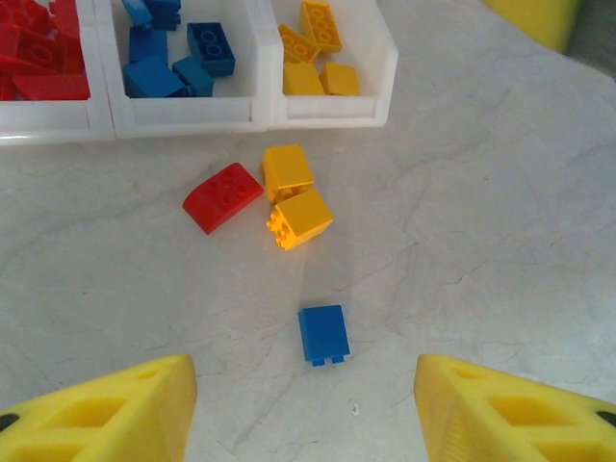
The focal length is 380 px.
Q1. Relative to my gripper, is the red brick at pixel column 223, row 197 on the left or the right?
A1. Left

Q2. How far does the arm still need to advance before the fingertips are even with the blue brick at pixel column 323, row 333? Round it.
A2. Approximately 0.16 m

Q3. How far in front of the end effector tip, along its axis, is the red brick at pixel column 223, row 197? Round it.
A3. Approximately 0.21 m

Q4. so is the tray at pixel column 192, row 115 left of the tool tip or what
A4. Yes

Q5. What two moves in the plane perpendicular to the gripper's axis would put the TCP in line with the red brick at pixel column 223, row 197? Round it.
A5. Left by 0.06 m, down by 0.03 m

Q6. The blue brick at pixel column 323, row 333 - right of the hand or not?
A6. Yes

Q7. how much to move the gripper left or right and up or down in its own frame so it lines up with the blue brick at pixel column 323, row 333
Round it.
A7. Right by 0.02 m, down by 0.12 m

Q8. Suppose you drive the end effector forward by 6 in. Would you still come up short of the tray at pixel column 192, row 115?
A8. Yes

